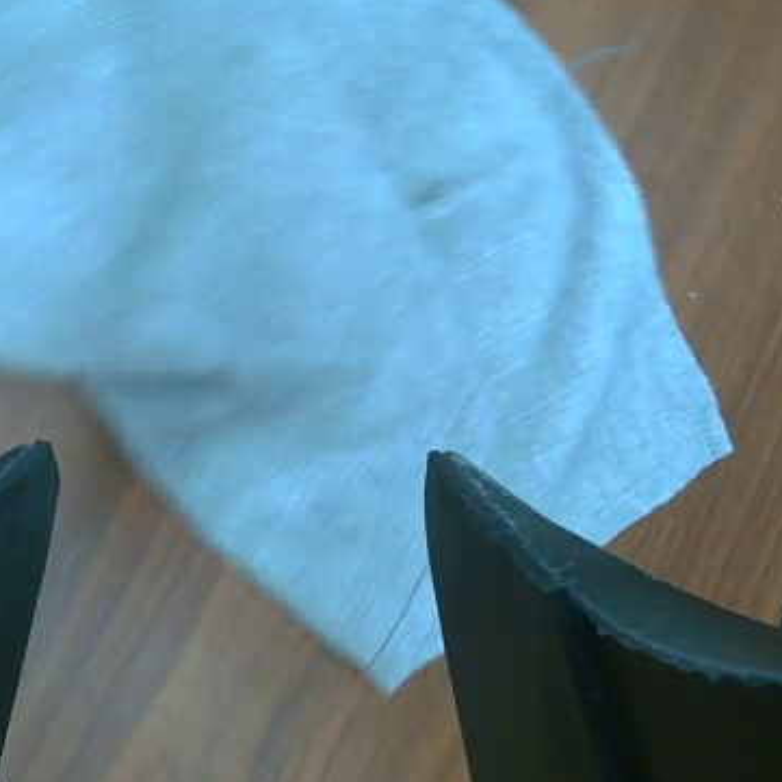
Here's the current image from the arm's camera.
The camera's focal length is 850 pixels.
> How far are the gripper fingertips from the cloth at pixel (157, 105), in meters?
0.138 m from the fingertips.
